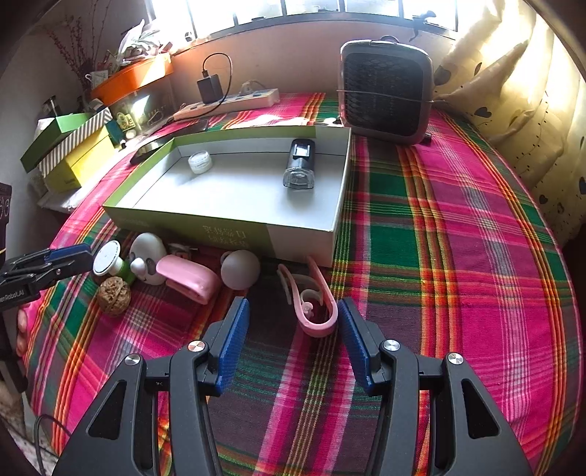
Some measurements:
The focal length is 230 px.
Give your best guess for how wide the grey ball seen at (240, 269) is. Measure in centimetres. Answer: ~2.5 centimetres
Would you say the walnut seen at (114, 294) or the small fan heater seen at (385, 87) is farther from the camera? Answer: the small fan heater
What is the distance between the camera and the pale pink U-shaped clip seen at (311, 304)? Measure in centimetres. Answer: ~12.7 centimetres
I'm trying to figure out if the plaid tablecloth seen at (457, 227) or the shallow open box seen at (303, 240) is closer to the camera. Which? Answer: the shallow open box
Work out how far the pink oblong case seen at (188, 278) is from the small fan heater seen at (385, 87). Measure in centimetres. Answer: ~26.9 centimetres
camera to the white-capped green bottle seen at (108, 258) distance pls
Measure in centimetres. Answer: ~13.7 centimetres
